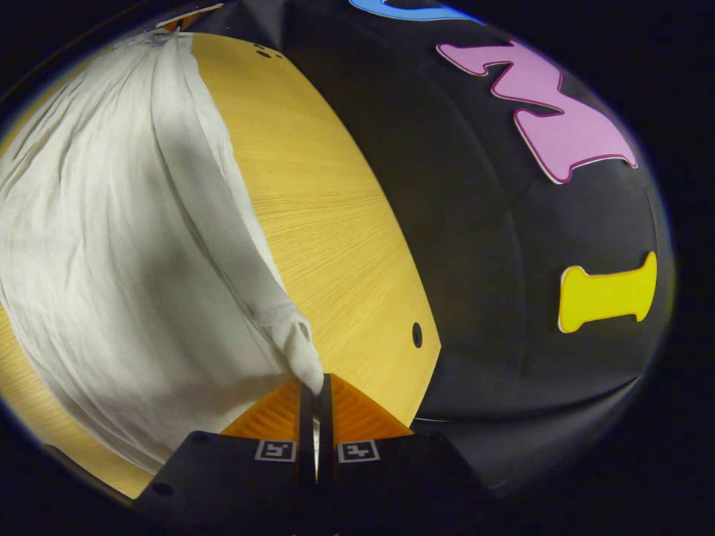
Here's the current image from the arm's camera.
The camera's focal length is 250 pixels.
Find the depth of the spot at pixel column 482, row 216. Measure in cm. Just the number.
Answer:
40.1
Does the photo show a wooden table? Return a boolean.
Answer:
true
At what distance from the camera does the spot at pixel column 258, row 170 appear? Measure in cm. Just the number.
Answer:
22.4
